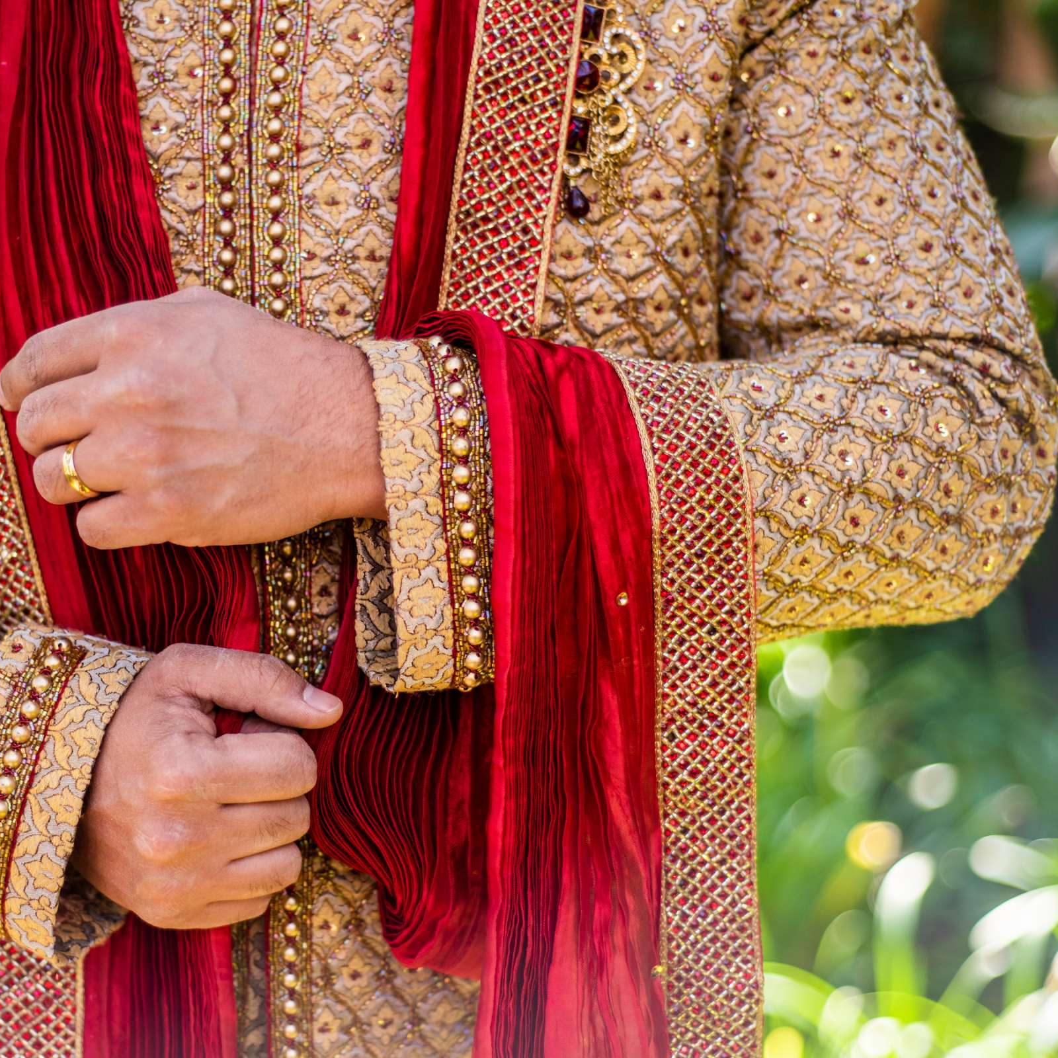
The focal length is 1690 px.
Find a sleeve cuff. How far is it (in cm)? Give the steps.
Location: (428, 524)
Edges: (425, 689), (428, 340)
Apparent span = √((428 − 425)² + (689 − 340)²) = 349 px
Real span ≈ 12.5 cm
Distance from the camera = focal length × real span ÷ apparent span = 1690 × 12.5 ÷ 349 = 60.5 cm
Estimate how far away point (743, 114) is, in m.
0.683
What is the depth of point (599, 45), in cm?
66.3
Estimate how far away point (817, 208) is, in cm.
66.9
